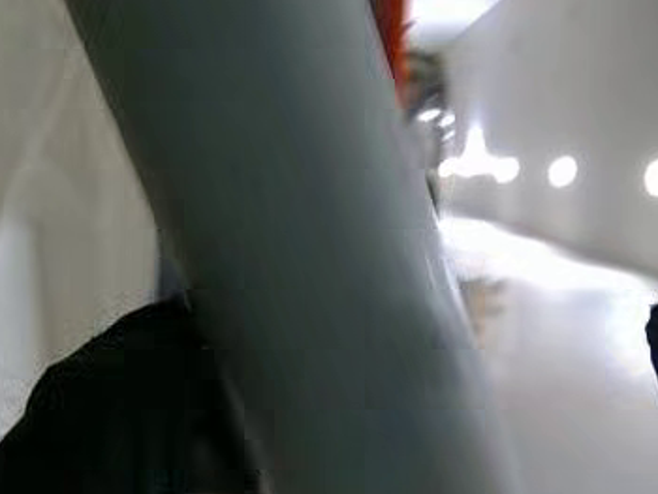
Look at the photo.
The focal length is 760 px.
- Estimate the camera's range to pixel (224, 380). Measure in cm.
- 10 centimetres
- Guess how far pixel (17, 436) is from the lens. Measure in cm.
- 7 centimetres
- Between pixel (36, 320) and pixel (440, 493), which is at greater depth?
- pixel (36, 320)
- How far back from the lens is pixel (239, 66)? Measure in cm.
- 8 centimetres
